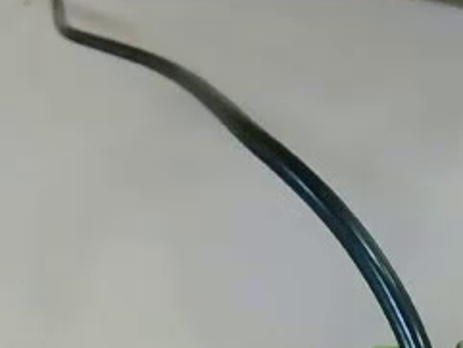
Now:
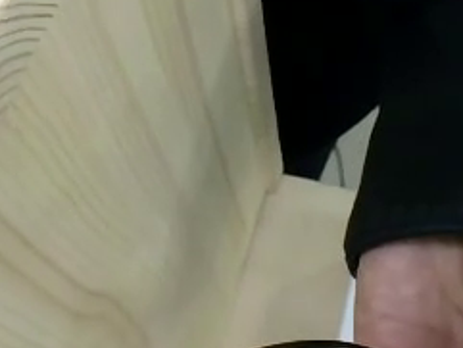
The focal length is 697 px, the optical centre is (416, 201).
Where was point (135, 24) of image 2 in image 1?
out of view
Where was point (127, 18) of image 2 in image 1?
out of view
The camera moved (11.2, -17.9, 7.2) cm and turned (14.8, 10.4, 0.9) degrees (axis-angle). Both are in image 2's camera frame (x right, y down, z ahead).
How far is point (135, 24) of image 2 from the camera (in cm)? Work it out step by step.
Same point in image 1: out of view, so can't triangulate
Depth ~ 17.1 cm
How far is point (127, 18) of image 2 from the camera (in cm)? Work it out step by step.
Same point in image 1: out of view, so can't triangulate
Depth ~ 16.4 cm
